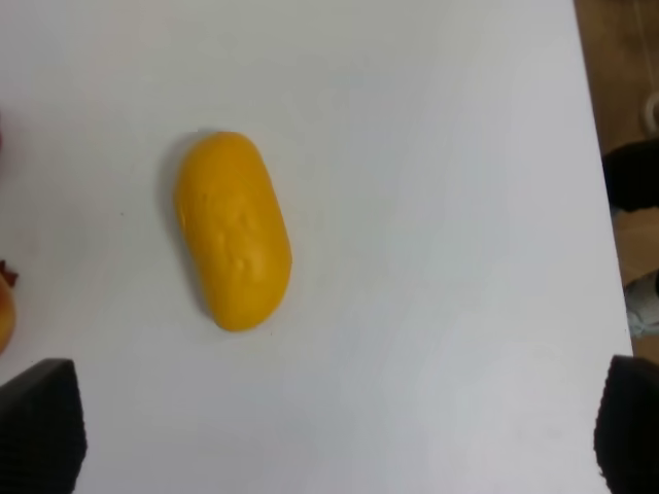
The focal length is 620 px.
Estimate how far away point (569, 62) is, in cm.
43.8
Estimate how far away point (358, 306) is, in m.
0.41
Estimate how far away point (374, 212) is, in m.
0.41
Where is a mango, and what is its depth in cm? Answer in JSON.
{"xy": [233, 228], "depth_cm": 35.2}
